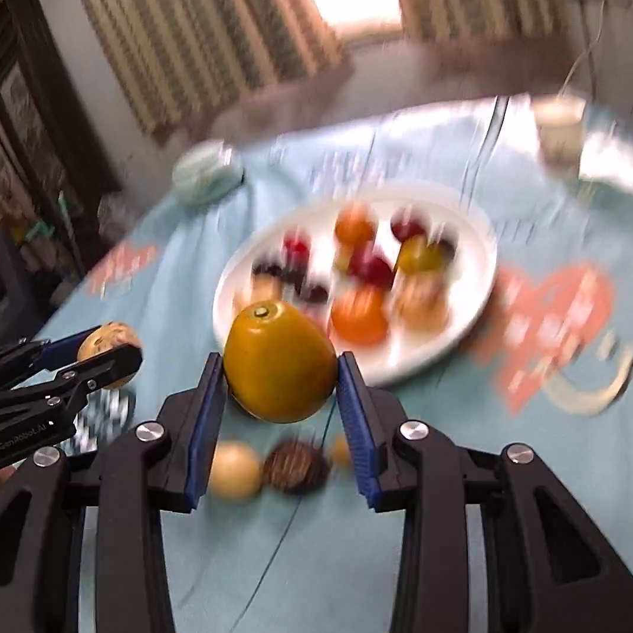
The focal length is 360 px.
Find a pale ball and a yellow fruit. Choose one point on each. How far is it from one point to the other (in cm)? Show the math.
Pale ball: pixel (234, 470), depth ≈ 20.0 cm
Yellow fruit: pixel (280, 361), depth ≈ 10.7 cm
Gap in the image plane ≈ 10.1 cm
Depth gap = 20.0 - 10.7 = 9.3 cm
Straight-line distance = √(gap in the image plane² + depth gap²) = √(10.1² + 9.3²) = 13.7 cm
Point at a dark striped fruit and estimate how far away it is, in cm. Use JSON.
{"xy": [296, 467], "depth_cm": 19.7}
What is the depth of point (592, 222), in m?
0.254
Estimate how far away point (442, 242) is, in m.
0.292
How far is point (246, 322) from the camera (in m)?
0.112
